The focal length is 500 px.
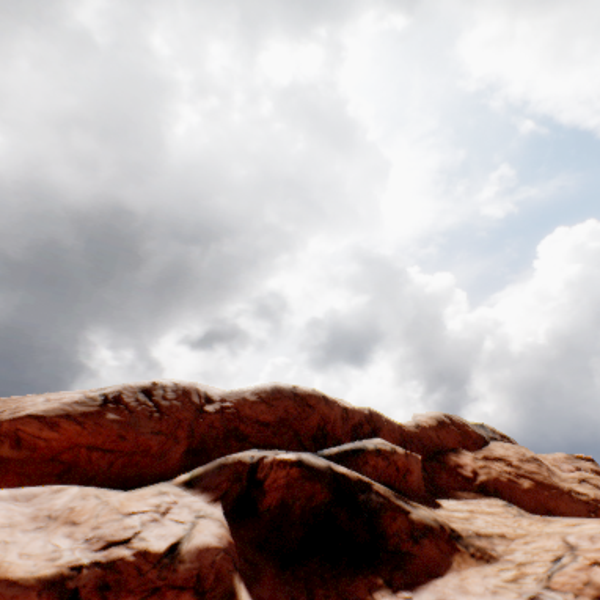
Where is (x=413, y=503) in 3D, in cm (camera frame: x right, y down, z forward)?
(510, 903, 2149)

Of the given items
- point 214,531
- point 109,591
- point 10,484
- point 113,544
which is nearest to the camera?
point 109,591

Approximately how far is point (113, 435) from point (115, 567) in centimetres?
981

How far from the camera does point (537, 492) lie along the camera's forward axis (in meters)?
29.1

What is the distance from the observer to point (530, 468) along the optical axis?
31.1m

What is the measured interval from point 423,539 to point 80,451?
50.0 ft

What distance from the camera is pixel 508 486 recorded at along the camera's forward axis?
28.8 meters

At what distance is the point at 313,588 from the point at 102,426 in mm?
12532

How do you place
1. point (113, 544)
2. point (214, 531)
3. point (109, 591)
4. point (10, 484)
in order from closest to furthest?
point (109, 591), point (113, 544), point (214, 531), point (10, 484)

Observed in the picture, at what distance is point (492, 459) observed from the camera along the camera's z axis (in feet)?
101

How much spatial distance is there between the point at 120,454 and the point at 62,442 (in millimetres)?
2440

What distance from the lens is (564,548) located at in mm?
18262

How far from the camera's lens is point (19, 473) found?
23225mm

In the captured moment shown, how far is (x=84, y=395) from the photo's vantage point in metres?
26.2

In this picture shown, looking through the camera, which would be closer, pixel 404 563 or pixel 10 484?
pixel 404 563

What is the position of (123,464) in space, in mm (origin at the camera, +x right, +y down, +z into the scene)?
(-7811, 7633, 24214)

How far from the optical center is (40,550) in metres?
15.2

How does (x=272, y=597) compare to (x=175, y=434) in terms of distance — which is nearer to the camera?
(x=272, y=597)

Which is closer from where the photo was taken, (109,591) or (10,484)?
(109,591)

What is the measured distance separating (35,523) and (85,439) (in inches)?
280

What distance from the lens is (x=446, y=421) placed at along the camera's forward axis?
33662 mm

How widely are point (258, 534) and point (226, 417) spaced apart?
8093 millimetres

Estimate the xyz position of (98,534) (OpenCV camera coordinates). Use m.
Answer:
(-6.00, 7.28, 16.34)
